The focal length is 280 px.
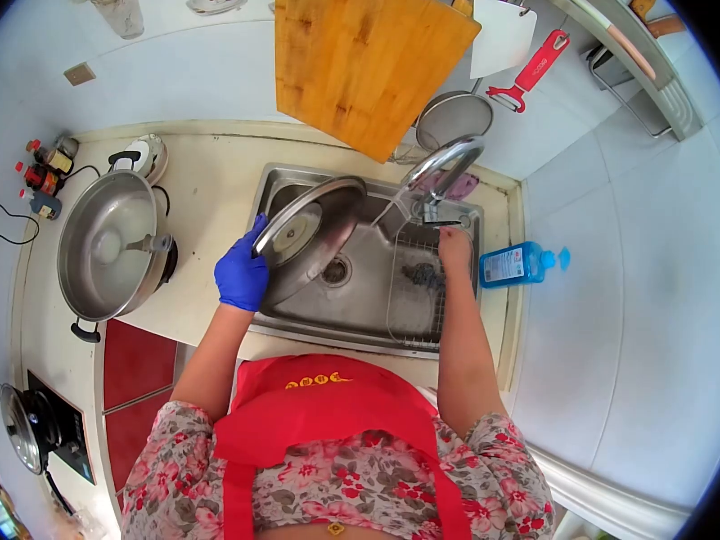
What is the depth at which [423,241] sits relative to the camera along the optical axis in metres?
0.77

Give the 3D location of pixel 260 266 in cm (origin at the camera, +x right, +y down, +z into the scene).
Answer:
(-13.8, -0.6, 36.8)

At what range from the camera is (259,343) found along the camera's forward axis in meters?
0.58

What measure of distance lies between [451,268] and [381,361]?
10.84 inches

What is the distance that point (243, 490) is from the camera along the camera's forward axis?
0.14m

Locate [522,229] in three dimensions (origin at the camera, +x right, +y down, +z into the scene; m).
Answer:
(0.467, -0.115, 0.689)

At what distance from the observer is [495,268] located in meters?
0.63

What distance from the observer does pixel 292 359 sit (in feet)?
1.59

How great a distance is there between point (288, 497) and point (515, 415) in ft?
2.06

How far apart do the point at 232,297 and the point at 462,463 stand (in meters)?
0.35

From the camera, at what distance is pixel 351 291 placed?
2.823 ft

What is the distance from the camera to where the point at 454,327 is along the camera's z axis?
0.44m

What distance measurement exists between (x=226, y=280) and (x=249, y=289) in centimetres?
4.0

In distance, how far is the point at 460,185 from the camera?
73.2 cm

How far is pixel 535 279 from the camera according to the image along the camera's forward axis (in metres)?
0.54

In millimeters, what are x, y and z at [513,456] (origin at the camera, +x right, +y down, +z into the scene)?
(156, 182, 197)

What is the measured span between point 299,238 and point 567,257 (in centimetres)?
56.6

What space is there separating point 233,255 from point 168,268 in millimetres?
316
